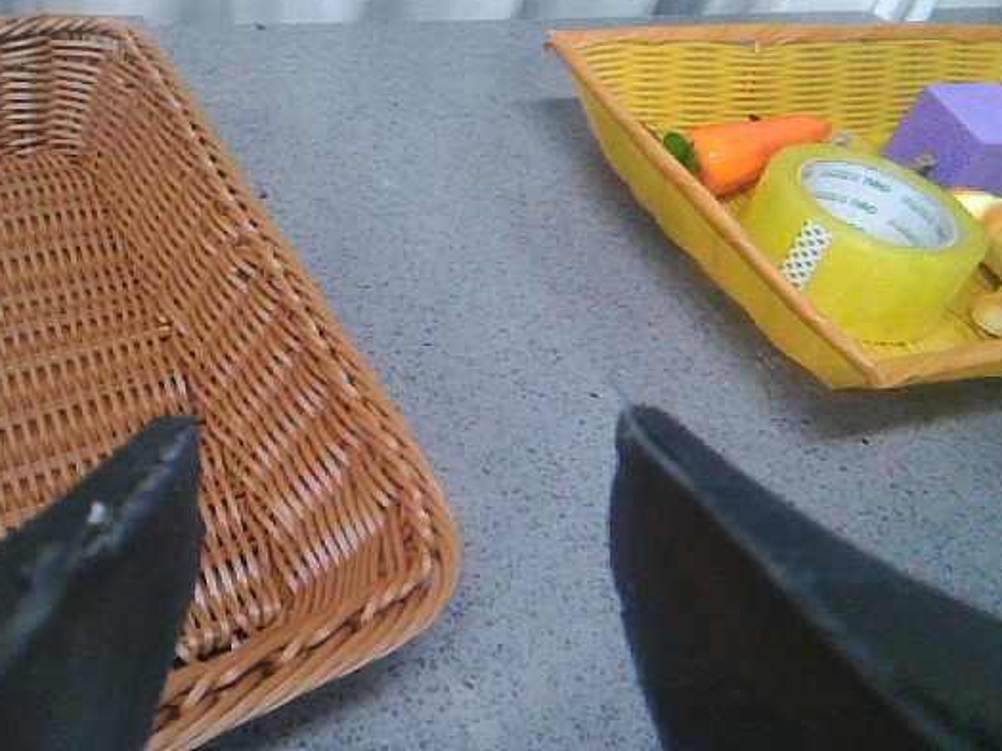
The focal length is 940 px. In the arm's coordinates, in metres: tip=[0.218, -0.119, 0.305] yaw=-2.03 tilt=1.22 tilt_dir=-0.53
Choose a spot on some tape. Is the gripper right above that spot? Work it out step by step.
Tape: at (876, 243)
Going straight down, the gripper lands: below the image
Gap right in the image ~ 0.259 m
Gap up in the image ~ 0.275 m
Image right, in the arm's axes = (cos(yaw), sin(yaw)) = (cos(-2.03), sin(-2.03)) = (-0.443, -0.896)
Image up, in the arm's axes = (-sin(yaw), cos(yaw)) = (0.896, -0.443)
Move = gap right * image right + gap up * image up = 0.259 * (-0.443, -0.896) + 0.275 * (0.896, -0.443) = (0.132, -0.354) m
Target = tip + move = (0.218, -0.119) + (0.132, -0.354) = (0.350, -0.473) m
Length of the move = sqrt(0.132**2 + (-0.354)**2) = 0.378 m
Lined up (within 0.02 m)? 0.378 >= 0.02, so no
